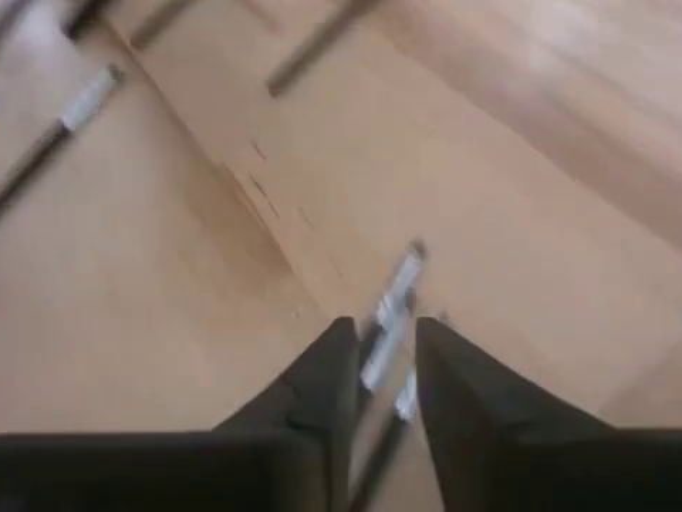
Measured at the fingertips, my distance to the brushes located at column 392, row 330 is 54 millimeters.
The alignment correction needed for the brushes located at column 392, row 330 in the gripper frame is 7 millimeters right and 25 millimeters down.
